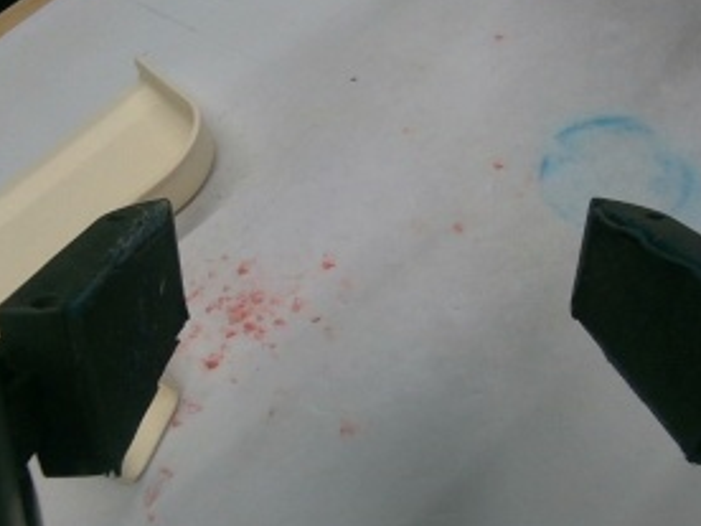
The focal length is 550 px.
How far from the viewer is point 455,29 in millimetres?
242

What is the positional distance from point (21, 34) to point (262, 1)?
0.606 ft

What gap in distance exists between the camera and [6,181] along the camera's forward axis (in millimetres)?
275

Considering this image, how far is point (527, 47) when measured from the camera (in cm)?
22.2

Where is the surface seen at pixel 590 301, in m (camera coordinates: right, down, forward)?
(0.045, 0.007, 0.104)

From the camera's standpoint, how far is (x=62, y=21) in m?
0.361

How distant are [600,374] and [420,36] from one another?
6.62 inches

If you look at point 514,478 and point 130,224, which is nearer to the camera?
point 130,224

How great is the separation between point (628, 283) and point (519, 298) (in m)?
0.071

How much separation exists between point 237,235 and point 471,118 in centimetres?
9.9

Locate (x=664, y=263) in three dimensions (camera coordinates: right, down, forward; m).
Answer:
(0.048, 0.000, 0.084)

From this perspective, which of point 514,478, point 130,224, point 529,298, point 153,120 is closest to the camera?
point 130,224

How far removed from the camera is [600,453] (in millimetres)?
135

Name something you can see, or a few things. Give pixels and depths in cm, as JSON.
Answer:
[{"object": "dustpan", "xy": [3, 232], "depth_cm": 25.1}]

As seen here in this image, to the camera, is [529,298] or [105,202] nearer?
[529,298]

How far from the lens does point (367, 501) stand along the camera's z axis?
0.470ft

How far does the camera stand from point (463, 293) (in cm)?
16.9

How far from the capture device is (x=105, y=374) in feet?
0.262
